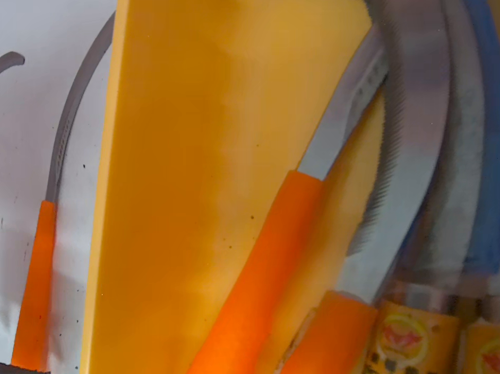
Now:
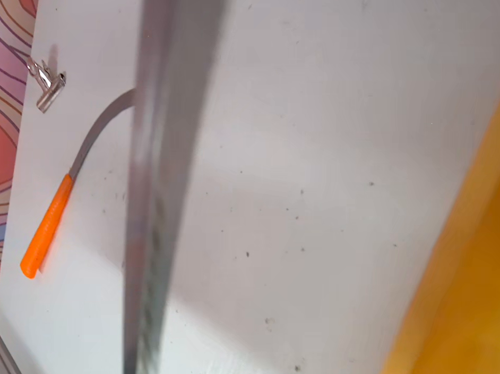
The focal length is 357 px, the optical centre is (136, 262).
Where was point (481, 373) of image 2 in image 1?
[224, 180]
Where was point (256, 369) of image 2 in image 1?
hidden
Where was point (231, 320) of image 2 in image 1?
[82, 231]
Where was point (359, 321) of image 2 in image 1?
hidden
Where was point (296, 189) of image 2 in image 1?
hidden
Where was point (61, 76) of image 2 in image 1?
out of view
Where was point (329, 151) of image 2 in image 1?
hidden
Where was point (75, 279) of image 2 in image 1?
out of view
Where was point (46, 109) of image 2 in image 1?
out of view
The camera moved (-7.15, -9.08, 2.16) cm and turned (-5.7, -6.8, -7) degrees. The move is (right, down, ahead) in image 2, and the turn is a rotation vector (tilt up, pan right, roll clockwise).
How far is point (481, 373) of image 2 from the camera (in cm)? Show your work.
Same point in image 1: (224, 180)
Lens distortion: small, but non-square pixels can throw off triangulation
Estimated depth: about 14.6 cm
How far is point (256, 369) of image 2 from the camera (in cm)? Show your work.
Same point in image 1: hidden, so can't triangulate
Estimated depth: about 23.5 cm
